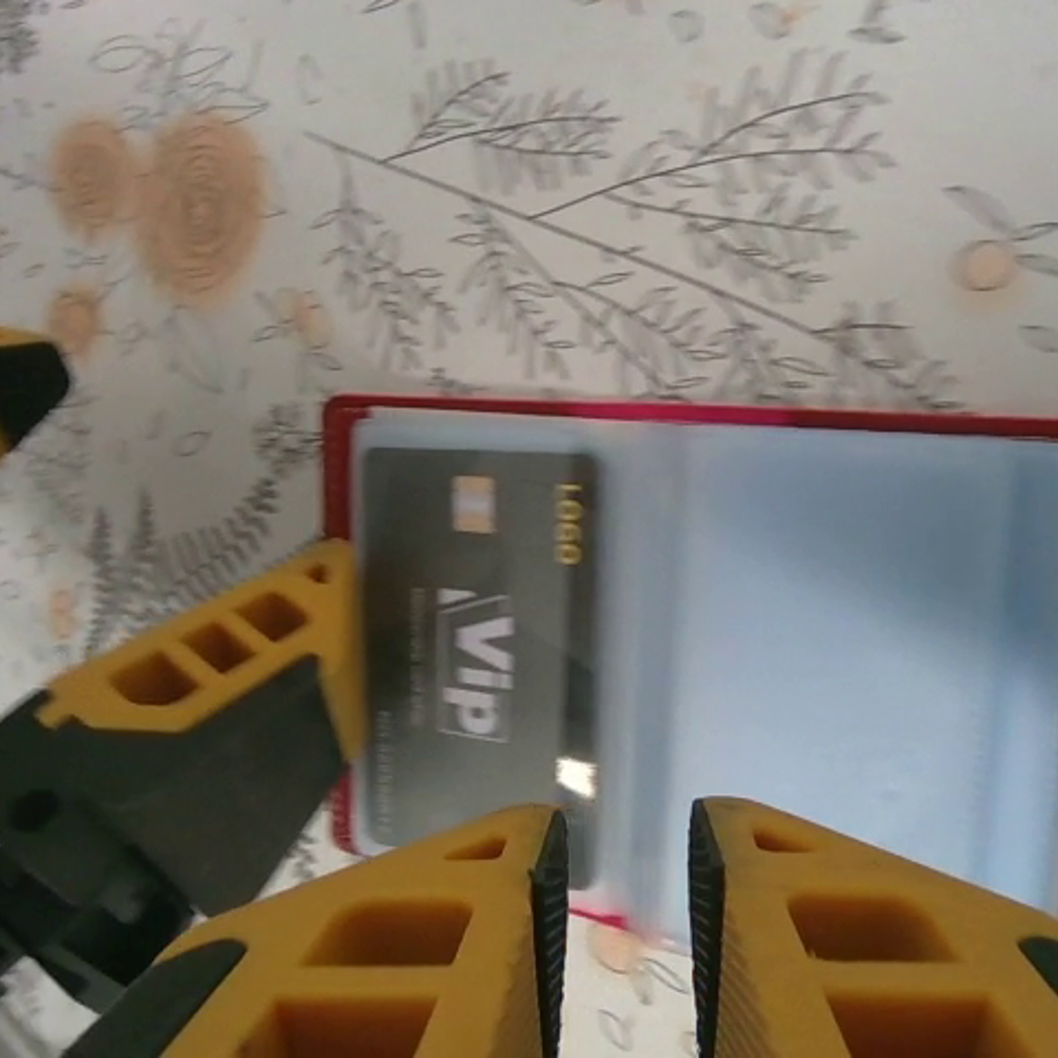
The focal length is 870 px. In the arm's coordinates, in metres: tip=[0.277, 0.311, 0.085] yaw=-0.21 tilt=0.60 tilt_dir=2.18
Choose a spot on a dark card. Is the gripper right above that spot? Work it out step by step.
Dark card: pixel (479, 640)
Where the gripper would land: (792, 704)
Error right in the picture ~ -0.064 m
Error up in the picture ~ 0.007 m
Picture right, in the arm's axes = (cos(yaw), sin(yaw)) = (cos(-0.21), sin(-0.21)) = (0.978, -0.208)
Picture up, in the arm's axes = (-sin(yaw), cos(yaw)) = (0.208, 0.978)
Move = error right * picture right + error up * picture up = -0.064 * (0.978, -0.208) + 0.007 * (0.208, 0.978) = (-0.061, 0.020) m
New position = tip + move = (0.277, 0.311) + (-0.061, 0.020) = (0.216, 0.331) m
Length of the move = sqrt((-0.061)**2 + 0.020**2) = 0.064 m
Lined up (within 0.02 m)? 0.064 >= 0.02, so no
